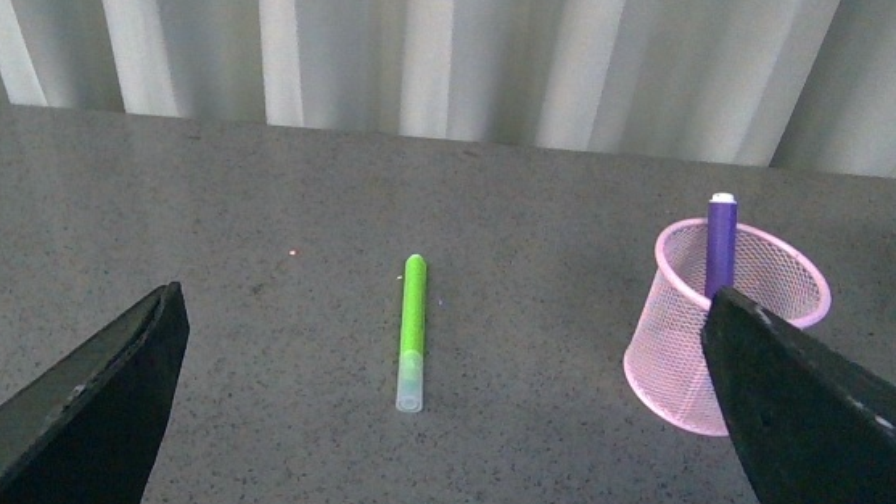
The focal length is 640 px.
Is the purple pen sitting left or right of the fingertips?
right

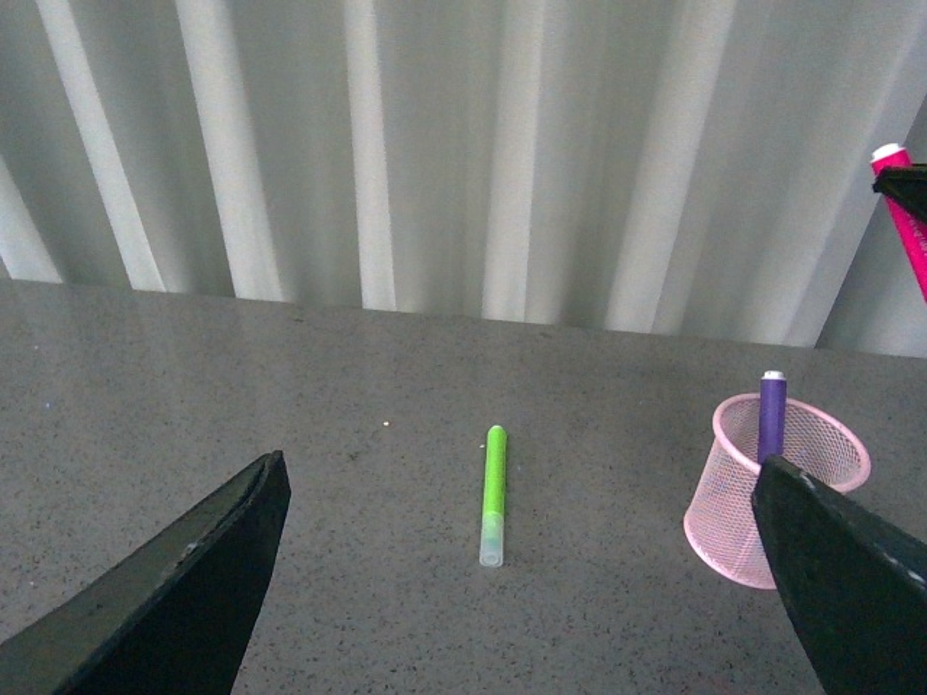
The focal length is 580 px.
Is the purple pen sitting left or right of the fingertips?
right

